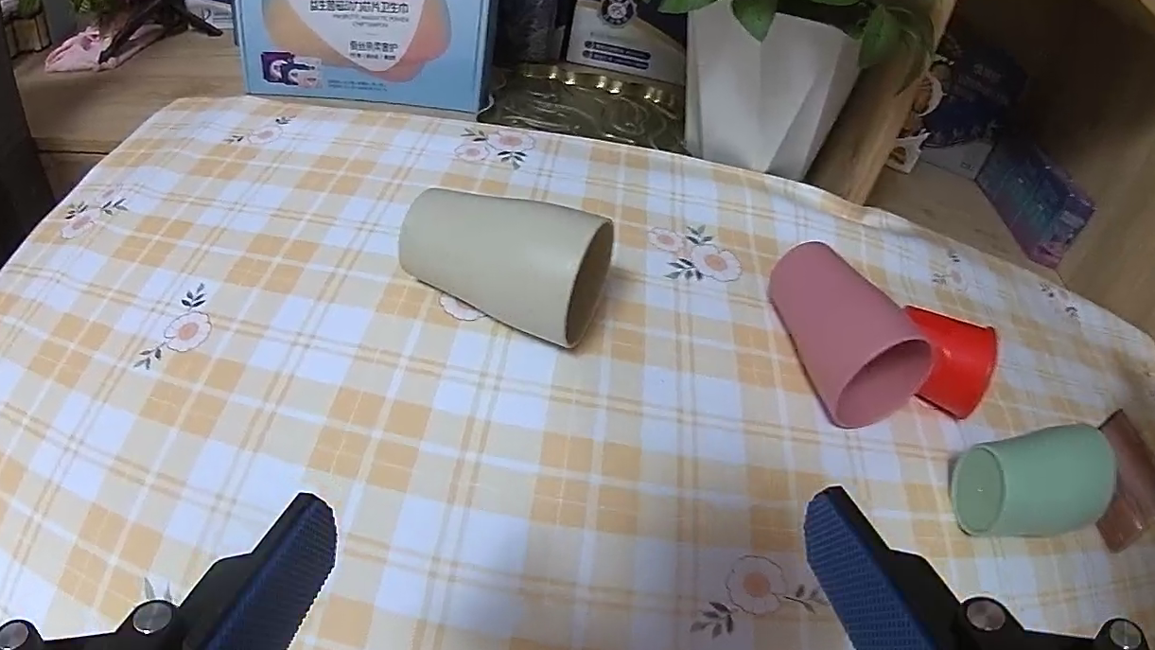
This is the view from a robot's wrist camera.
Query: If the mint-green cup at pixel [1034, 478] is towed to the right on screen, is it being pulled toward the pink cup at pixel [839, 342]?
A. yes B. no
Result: B
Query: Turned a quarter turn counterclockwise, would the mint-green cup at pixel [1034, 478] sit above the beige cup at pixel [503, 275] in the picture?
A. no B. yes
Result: B
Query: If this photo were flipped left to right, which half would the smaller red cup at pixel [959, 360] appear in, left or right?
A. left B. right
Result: A
